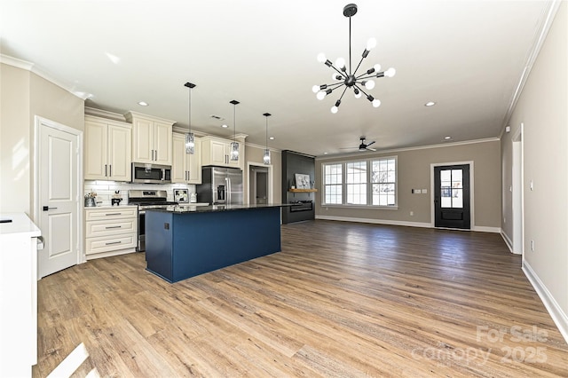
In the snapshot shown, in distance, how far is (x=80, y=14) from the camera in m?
2.22

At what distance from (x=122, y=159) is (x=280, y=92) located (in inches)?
125

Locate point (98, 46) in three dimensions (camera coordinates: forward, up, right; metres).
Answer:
(2.69, 1.50, -1.96)

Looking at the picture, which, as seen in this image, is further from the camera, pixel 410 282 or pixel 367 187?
pixel 367 187

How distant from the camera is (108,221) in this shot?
14.3ft

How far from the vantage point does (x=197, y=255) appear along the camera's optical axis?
342cm

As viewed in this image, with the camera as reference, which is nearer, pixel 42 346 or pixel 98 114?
pixel 42 346

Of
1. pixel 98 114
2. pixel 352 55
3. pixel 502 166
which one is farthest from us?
pixel 502 166

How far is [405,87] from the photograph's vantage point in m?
3.69

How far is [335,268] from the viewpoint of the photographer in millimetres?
3703

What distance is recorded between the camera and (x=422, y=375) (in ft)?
5.07

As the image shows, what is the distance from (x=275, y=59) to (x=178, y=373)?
3.01 meters

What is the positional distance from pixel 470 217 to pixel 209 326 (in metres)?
7.96

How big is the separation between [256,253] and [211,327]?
2188 mm

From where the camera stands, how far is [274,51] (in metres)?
2.75

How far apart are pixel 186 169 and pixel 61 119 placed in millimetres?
2392

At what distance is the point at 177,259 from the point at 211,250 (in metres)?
0.52

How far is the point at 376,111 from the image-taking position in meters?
4.75

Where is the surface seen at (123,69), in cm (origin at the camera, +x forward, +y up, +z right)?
(317, 149, -199)

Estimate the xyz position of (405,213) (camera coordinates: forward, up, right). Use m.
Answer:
(8.55, -0.82, 4.07)

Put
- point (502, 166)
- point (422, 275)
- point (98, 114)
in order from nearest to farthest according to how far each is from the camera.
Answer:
point (422, 275), point (98, 114), point (502, 166)

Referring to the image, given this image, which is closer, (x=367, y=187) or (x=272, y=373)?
(x=272, y=373)

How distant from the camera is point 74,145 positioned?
3.89m
